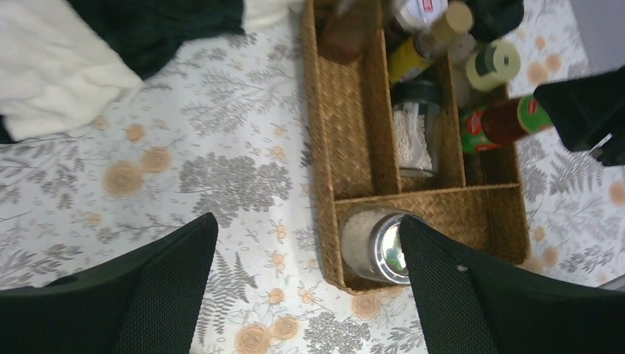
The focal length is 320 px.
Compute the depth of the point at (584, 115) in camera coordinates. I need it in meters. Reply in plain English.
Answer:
Its depth is about 0.251 metres.
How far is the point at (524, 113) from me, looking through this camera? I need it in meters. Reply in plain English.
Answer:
0.313 metres from the camera.
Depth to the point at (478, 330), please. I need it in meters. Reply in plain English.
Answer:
The depth is 0.080 metres.
